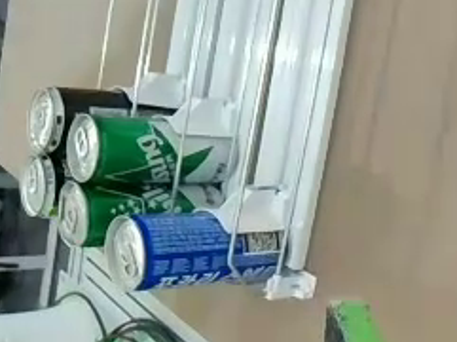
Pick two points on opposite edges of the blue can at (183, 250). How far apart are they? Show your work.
True size ~ 12.8 cm
Opposite edges: (107, 254), (279, 245)
Size in the image = sqrt((279 - 107)**2 + (254 - 245)**2) = 172 px
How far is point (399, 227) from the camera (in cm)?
44.9
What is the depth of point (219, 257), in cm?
47.7
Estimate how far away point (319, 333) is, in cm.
50.7
